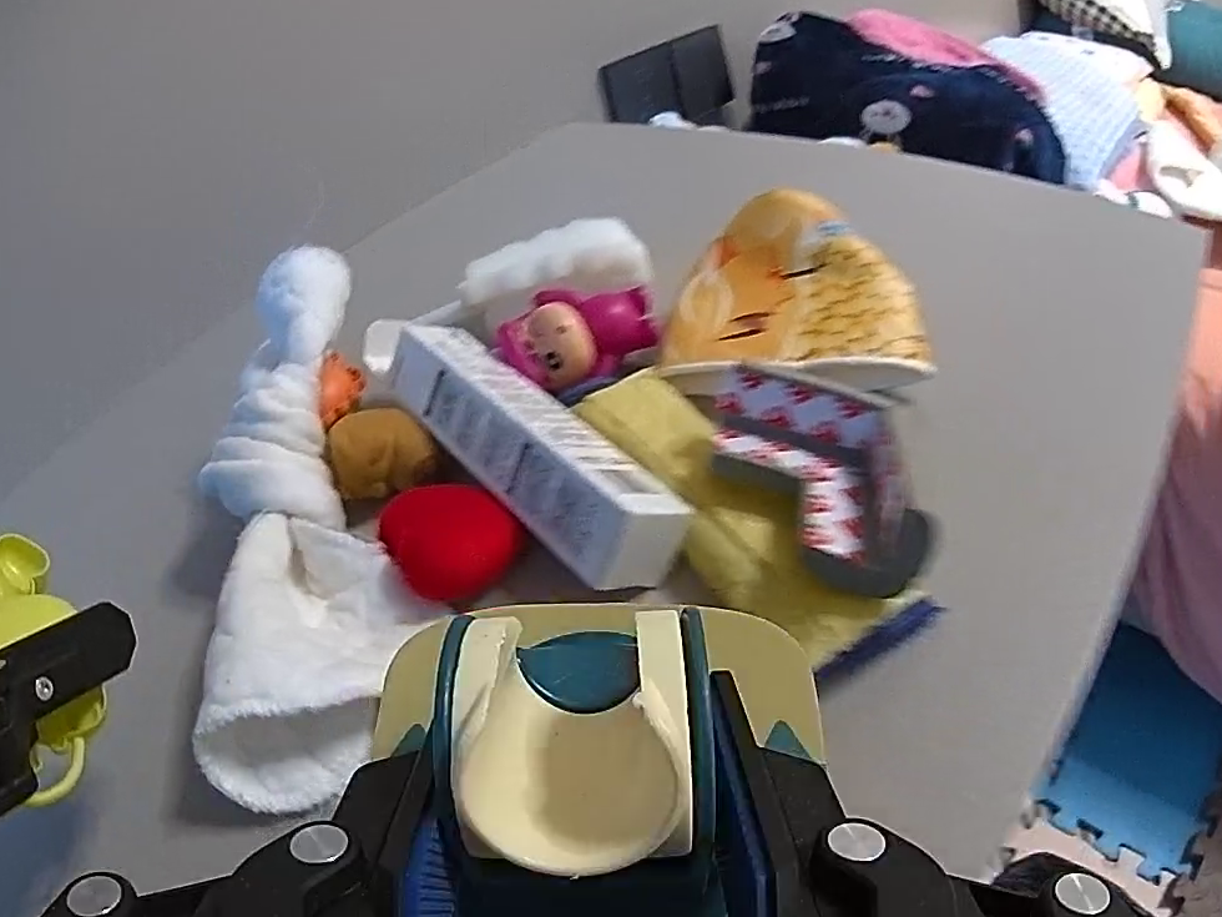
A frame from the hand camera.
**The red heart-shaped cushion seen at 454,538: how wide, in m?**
0.038 metres

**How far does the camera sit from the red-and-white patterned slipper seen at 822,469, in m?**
0.217 metres

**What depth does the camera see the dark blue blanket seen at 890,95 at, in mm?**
562 millimetres

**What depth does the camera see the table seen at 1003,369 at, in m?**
0.261 metres

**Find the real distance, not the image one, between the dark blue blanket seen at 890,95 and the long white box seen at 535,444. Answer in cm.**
55.1 centimetres

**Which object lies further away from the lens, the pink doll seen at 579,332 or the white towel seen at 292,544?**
the pink doll

